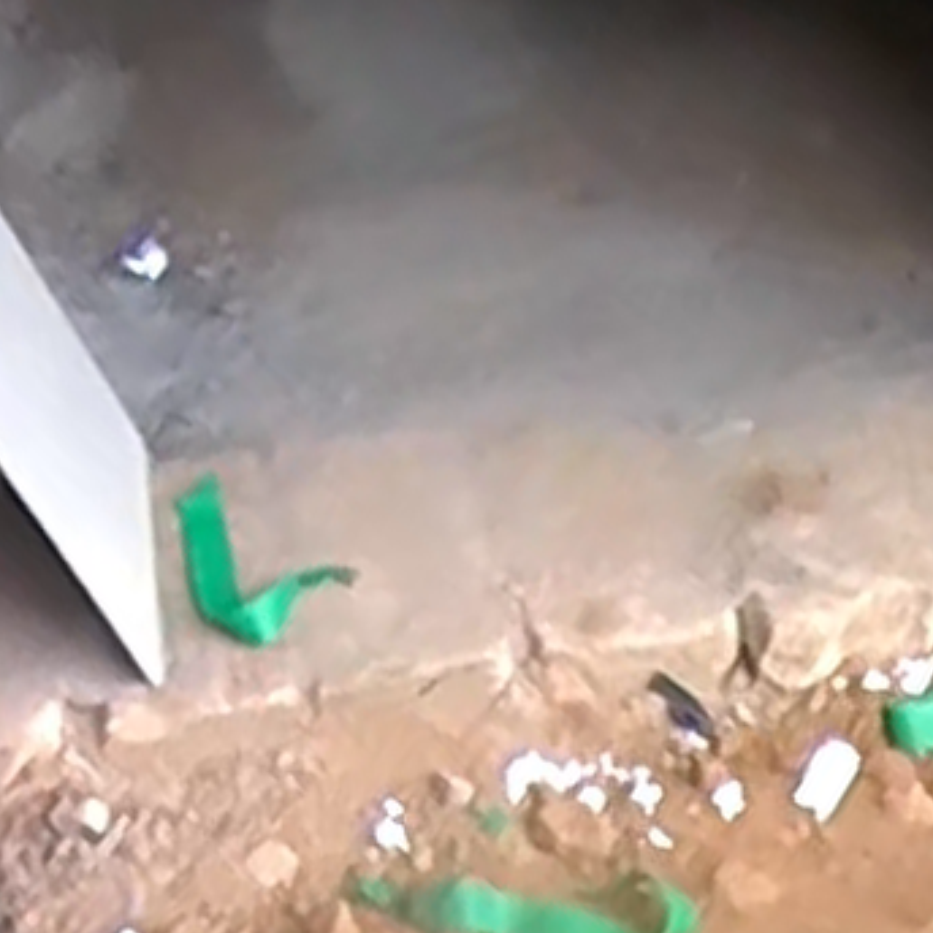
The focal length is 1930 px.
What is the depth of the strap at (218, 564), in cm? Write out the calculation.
Endpoints: (195, 481), (350, 586)
Actual size ≈ 11.2 cm
Size in the image = √((350 − 195)² + (586 − 481)²) = 187 px
Distance from the camera = focal length × actual size / size in the image = 1930 × 11.2 / 187 = 115.6 cm
